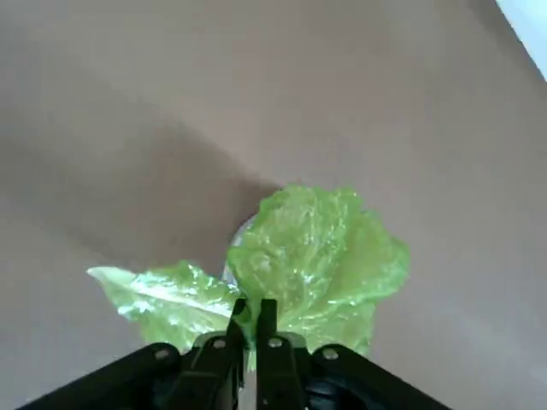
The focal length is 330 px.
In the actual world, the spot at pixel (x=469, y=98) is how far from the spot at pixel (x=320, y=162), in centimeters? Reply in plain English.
Estimated: 17.3 centimetres.

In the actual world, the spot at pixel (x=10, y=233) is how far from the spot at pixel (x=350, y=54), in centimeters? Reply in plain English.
Estimated: 29.1 centimetres.

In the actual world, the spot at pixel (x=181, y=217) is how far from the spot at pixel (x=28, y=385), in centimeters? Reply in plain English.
Estimated: 16.8 centimetres.

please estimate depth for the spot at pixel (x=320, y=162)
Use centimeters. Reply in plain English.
Estimated at 28.8 centimetres.

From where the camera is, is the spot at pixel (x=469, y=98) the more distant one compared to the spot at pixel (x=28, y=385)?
yes

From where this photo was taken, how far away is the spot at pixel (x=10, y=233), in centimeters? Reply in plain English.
I'd say 22.5 centimetres.

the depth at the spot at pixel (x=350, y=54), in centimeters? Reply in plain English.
Roughly 27.9 centimetres from the viewpoint.

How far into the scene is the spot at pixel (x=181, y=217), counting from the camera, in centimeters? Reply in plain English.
I'd say 25.9 centimetres.

